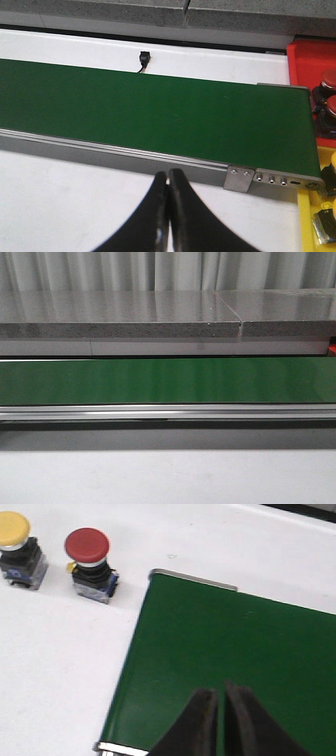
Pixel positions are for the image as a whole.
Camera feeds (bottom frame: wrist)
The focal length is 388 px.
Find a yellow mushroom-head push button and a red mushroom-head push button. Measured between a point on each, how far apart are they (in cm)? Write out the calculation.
Yellow mushroom-head push button: pixel (11, 537), depth ≈ 33.5 cm
Red mushroom-head push button: pixel (89, 557), depth ≈ 33.8 cm
Gap across the image ≈ 6.7 cm
Depth gap = 33.8 − 33.5 = 0.3 cm
Total distance = √(gap across the image² + depth gap²) = √(6.7² + 0.3²) = 6.7 cm
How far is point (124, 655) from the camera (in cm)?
37.7
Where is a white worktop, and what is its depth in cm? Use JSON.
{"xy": [35, 680], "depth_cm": 35.5}
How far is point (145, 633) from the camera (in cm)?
31.7
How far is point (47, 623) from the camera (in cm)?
38.2
